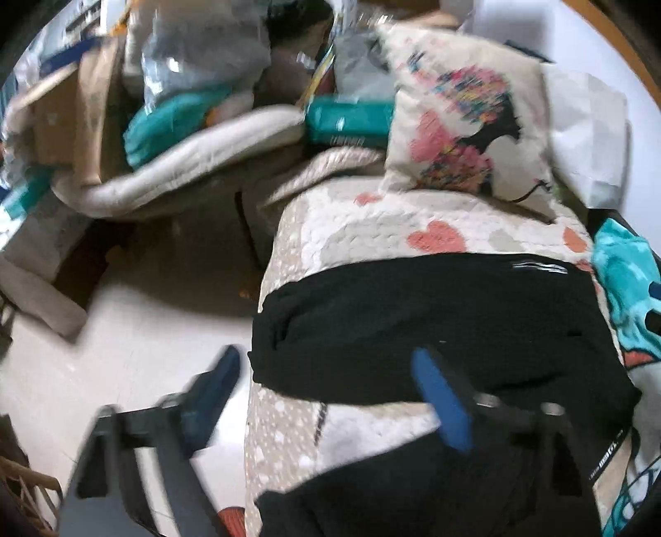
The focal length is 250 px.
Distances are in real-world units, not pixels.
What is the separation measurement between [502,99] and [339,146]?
12.57 inches

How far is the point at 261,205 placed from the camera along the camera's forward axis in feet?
1.393

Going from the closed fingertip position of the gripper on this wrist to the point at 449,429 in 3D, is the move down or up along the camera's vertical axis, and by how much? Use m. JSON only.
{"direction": "down", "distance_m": 0.020}

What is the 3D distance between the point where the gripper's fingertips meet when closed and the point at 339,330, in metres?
0.110

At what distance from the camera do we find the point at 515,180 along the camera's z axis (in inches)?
12.94

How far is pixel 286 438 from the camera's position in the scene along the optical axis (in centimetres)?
19.7

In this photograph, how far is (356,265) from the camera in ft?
0.942

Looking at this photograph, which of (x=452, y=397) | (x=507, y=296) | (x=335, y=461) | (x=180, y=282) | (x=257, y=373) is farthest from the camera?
(x=180, y=282)

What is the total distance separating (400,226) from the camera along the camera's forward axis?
337mm

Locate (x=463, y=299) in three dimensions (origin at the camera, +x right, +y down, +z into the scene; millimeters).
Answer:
(149, 24, 256)

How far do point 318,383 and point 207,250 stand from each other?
74.9cm

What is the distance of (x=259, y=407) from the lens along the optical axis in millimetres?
234

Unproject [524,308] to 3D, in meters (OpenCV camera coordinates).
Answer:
(0.244, 0.038, 0.247)

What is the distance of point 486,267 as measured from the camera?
0.283 m

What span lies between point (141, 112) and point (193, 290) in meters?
0.533

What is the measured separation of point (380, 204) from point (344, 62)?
1.694 feet

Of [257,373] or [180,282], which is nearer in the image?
[257,373]

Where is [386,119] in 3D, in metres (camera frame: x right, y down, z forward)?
(0.108, -0.301, 0.406)

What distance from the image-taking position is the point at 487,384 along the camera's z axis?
18.5cm

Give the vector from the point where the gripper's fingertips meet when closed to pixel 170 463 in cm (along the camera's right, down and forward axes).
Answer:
(-4.5, 1.7, -8.4)

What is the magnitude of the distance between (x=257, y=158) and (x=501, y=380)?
44.8 centimetres

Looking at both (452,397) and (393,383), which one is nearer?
(452,397)

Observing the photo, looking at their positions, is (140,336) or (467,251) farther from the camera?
(140,336)

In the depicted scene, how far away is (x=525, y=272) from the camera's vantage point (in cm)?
27.8

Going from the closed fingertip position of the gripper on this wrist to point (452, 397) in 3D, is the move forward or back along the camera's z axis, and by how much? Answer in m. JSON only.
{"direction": "back", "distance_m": 0.054}

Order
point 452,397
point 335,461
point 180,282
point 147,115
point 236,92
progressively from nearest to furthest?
point 452,397 → point 335,461 → point 147,115 → point 236,92 → point 180,282

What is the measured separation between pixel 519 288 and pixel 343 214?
0.266 meters
